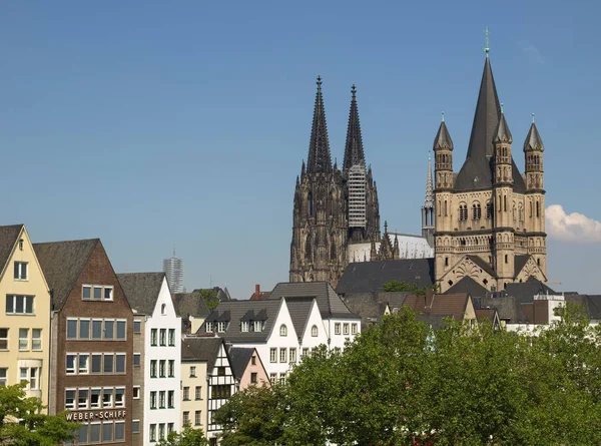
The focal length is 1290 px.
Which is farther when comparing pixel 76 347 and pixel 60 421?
pixel 76 347

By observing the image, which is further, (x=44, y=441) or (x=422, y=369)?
(x=422, y=369)

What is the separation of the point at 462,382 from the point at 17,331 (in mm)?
25782

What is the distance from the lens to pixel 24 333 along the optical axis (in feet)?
248

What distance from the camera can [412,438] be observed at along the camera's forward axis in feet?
240

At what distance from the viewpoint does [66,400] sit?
253ft

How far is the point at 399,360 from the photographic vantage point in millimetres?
78312

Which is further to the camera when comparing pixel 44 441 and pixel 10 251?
pixel 10 251

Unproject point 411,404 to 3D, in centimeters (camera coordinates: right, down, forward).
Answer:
(627, 1026, 7312)

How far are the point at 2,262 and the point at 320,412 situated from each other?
20.3 meters

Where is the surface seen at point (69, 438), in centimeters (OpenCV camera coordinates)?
(-1164, 1086, 6512)

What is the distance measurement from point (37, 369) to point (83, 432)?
5036mm

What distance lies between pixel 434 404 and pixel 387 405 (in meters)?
2.65

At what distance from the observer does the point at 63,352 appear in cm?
7694

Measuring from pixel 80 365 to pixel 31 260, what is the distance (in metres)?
7.17

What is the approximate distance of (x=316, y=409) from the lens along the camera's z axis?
73500 millimetres

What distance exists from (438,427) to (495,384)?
4.02 metres

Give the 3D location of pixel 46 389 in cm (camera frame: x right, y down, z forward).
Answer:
(-1501, 983, 7638)

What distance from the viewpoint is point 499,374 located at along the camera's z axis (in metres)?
72.8

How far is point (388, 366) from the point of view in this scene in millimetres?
76500

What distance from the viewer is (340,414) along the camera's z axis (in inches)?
2864
